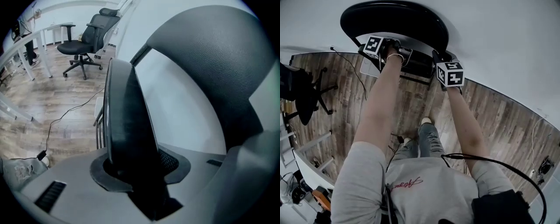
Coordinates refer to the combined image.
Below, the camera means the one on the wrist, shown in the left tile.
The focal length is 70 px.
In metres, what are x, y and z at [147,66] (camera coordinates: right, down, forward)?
(0.028, -0.164, 0.213)

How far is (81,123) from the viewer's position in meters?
0.599

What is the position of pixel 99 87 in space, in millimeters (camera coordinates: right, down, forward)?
(-595, -353, 856)

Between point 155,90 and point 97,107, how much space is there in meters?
0.706

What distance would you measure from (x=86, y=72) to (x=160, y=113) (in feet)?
4.372

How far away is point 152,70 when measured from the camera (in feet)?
0.628

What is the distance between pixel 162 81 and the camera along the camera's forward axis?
157 millimetres

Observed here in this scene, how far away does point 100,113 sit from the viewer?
1.213 feet

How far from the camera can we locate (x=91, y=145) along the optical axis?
1.821 feet

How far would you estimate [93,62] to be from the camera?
32.34 inches

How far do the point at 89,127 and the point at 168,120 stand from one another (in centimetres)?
80.0

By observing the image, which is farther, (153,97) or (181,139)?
(153,97)

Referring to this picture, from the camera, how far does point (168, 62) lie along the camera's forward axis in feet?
0.454

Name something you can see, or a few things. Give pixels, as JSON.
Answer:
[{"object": "seat", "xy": [127, 122]}]

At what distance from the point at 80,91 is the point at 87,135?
1.956ft

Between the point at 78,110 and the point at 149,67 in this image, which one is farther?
the point at 78,110

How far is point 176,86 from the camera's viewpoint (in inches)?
4.87

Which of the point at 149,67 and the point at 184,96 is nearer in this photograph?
the point at 184,96
